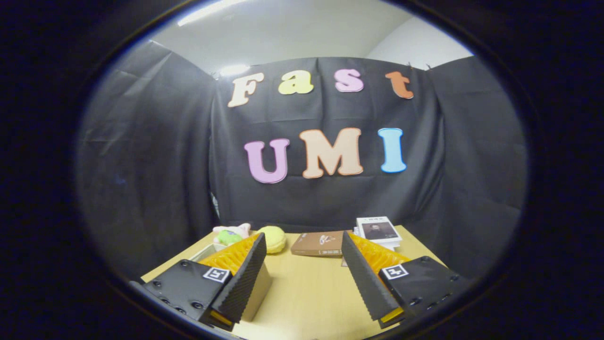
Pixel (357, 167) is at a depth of 91.3 cm.
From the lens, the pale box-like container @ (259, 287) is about 32.2 cm away.
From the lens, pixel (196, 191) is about 85.4 cm away.
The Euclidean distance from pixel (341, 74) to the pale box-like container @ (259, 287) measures 136.5 cm.
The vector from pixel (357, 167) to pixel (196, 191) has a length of 107.9 cm.
